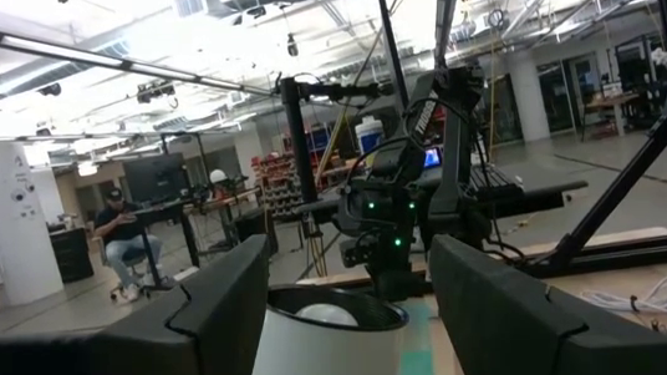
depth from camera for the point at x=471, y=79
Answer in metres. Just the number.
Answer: 0.728
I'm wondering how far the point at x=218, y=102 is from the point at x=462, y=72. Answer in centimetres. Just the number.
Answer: 466.1
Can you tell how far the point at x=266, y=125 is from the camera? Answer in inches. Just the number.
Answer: 195.3
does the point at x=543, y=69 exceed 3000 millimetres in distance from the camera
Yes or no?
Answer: Yes.
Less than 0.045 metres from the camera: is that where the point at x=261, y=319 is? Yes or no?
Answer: No.
